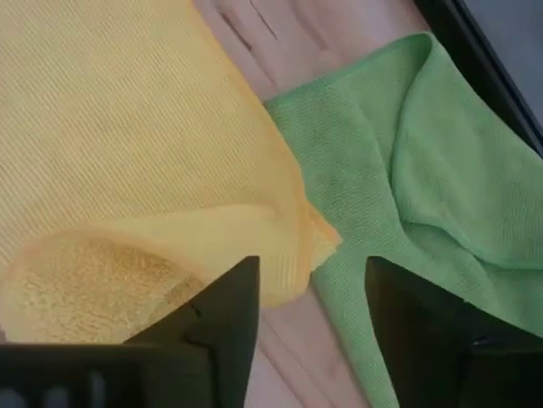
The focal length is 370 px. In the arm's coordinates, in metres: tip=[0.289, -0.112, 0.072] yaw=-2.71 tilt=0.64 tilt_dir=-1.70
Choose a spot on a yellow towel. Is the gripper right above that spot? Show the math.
Yellow towel: pixel (110, 179)
Spot straight below the gripper: (238, 268)
Gap right in the image ≈ -0.064 m
Gap up in the image ≈ 0.041 m
Image right, in the arm's axes = (cos(yaw), sin(yaw)) = (cos(-2.71), sin(-2.71)) = (-0.908, -0.418)
Image up, in the arm's axes = (-sin(yaw), cos(yaw)) = (0.418, -0.908)
Move = gap right · image right + gap up · image up = -0.064 · (-0.908, -0.418) + 0.041 · (0.418, -0.908) = (0.075, -0.010) m
Target = tip + move = (0.289, -0.112) + (0.075, -0.010) = (0.364, -0.122) m
Distance to move = √(0.075² + (-0.010)²) = 0.076 m
Lined up (within 0.02 m)? 0.076 ≥ 0.02, so no
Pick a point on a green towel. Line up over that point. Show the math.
Green towel: pixel (441, 198)
Spot straight below the gripper: (238, 268)
Gap right in the image ≈ 0.135 m
Gap up in the image ≈ 0.046 m
Image right, in the arm's axes = (cos(yaw), sin(yaw)) = (cos(-2.71), sin(-2.71)) = (-0.908, -0.418)
Image up, in the arm's axes = (-sin(yaw), cos(yaw)) = (0.418, -0.908)
Move = gap right · image right + gap up · image up = 0.135 · (-0.908, -0.418) + 0.046 · (0.418, -0.908) = (-0.103, -0.098) m
Target = tip + move = (0.289, -0.112) + (-0.103, -0.098) = (0.186, -0.210) m
Distance to move = √((-0.103)² + (-0.098)²) = 0.142 m
Lined up before the move (within 0.02 m)? 0.142 ≥ 0.02, so no
